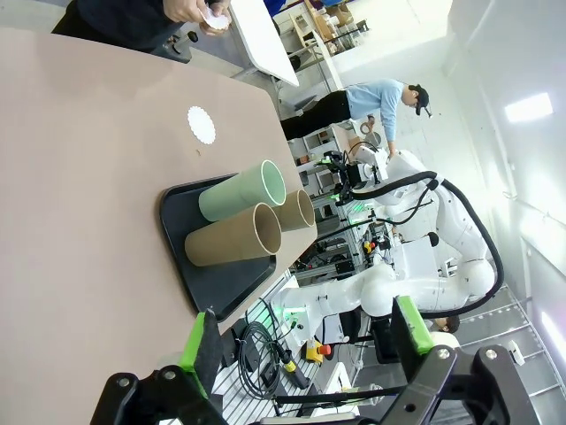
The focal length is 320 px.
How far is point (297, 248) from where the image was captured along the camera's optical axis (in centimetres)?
100.3

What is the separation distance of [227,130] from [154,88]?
0.842 feet

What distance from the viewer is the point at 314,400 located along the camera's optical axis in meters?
0.73

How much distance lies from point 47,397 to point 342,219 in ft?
8.55

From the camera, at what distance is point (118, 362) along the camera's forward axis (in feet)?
1.21

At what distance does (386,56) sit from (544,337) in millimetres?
4402

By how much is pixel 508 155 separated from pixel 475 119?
1048 mm

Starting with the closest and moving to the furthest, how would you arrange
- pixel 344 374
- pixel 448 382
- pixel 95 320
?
pixel 448 382 → pixel 95 320 → pixel 344 374

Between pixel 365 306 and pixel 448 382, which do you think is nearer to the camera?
pixel 448 382

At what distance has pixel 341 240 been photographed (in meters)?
2.86

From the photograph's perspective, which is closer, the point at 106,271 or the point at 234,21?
the point at 106,271

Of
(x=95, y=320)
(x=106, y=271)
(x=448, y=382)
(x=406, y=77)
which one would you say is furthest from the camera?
(x=406, y=77)

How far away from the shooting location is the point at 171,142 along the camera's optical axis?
23.45 inches

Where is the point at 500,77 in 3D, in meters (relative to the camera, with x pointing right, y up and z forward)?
(2.773, 1.764, 3.131)

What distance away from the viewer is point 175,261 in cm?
53.0

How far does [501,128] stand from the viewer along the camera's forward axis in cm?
362.0

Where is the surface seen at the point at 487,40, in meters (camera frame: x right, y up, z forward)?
(2.630, 2.259, 3.065)

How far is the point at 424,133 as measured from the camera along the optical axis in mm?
5058

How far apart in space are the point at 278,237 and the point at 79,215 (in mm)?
324

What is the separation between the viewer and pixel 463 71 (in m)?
4.20

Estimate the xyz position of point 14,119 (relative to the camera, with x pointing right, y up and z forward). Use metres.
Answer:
(-0.357, 0.128, 0.302)

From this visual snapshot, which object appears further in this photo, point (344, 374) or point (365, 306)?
point (344, 374)

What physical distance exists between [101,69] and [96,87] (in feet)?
0.14
